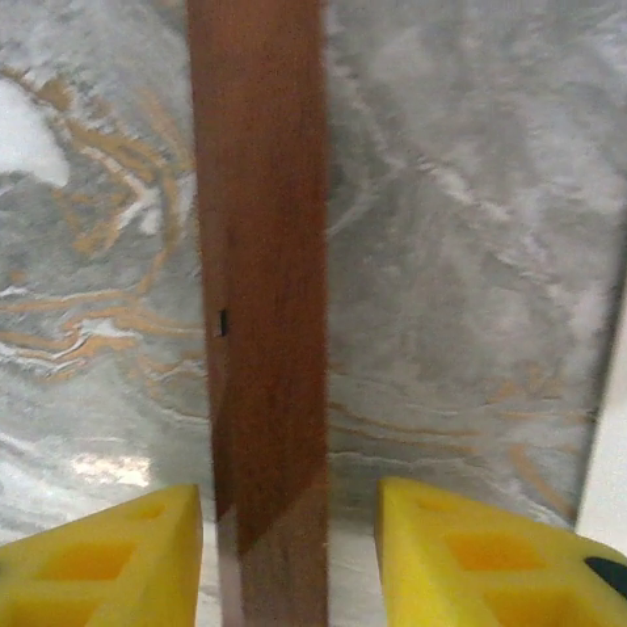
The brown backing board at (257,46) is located 8cm from the end effector's fingertips.
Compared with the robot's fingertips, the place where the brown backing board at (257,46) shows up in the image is higher.
